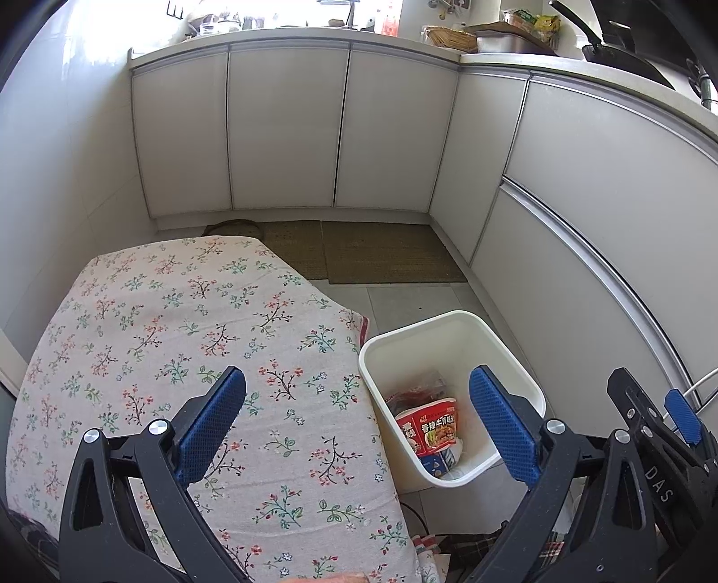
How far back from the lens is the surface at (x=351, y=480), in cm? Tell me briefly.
The range from the camera to the surface at (x=351, y=480) is 22.9 cm.
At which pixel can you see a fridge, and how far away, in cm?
This image doesn't seem to have a fridge in it.
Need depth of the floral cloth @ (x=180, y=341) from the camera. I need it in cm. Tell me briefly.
The depth of the floral cloth @ (x=180, y=341) is 31.9 cm.
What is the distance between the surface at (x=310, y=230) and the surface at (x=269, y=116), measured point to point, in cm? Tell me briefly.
Taking depth into account, the surface at (x=310, y=230) and the surface at (x=269, y=116) are 46.5 cm apart.
